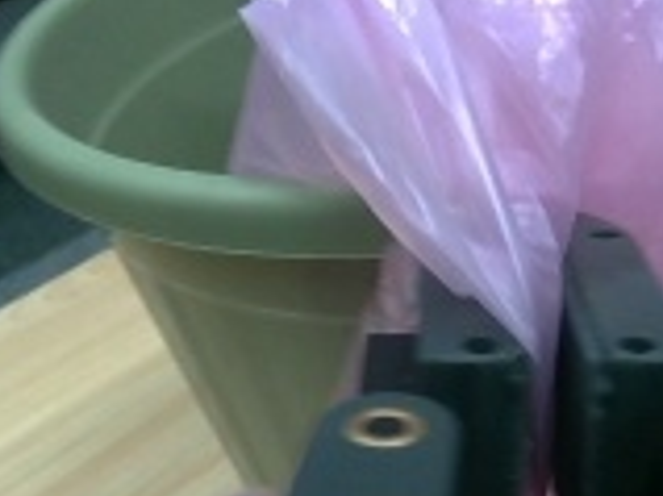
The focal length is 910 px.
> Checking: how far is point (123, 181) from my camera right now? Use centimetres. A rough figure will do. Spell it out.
fifteen centimetres
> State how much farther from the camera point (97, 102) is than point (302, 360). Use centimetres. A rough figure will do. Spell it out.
seven centimetres
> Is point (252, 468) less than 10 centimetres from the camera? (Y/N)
N
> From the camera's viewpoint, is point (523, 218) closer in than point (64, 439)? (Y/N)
Y
